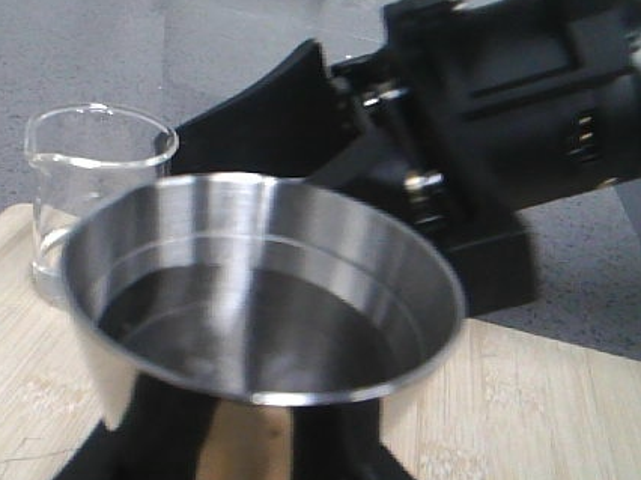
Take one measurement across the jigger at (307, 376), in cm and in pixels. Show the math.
Real span ≈ 4.0 cm
Edge pixels: (116, 436), (458, 329)
Apparent span = √((458 − 116)² + (436 − 329)²) = 358 px
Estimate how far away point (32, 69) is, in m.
0.49
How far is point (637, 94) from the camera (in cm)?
21.0
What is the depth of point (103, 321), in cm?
9.6
